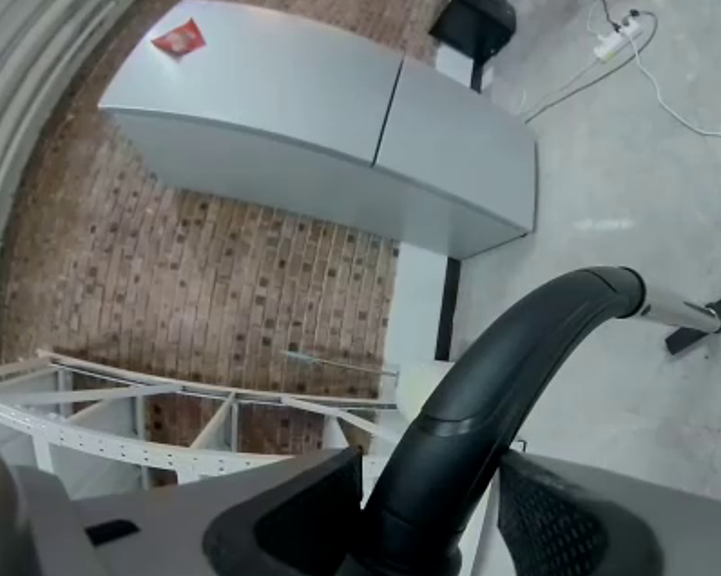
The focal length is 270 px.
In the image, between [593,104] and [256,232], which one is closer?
[593,104]

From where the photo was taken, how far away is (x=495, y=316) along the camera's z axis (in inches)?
42.26

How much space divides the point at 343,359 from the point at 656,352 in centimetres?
121.7

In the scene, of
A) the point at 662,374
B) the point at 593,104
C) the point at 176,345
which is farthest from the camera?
the point at 176,345

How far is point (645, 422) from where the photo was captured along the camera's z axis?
0.39 metres

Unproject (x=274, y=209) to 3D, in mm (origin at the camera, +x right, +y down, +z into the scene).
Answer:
(-409, -369, 1305)

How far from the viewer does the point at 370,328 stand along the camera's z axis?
1.35m

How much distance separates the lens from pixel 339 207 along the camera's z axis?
1129 mm

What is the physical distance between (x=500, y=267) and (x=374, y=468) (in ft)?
3.12

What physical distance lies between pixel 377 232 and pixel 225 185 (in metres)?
0.69

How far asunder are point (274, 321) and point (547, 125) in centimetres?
150.6

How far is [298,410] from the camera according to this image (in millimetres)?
1218

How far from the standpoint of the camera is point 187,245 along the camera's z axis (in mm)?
1199

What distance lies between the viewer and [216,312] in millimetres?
1200

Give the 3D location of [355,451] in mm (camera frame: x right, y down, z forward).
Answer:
(-4, 59, 90)

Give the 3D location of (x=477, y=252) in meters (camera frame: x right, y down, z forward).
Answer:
(0.568, -0.186, 1.269)

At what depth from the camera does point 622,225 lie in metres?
0.57

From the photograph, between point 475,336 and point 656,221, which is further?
point 475,336

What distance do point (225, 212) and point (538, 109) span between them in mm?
1528

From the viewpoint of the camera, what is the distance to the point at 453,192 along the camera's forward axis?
84.6cm

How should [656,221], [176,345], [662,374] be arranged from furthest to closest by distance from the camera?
[176,345], [656,221], [662,374]

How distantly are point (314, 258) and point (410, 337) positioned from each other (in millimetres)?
614
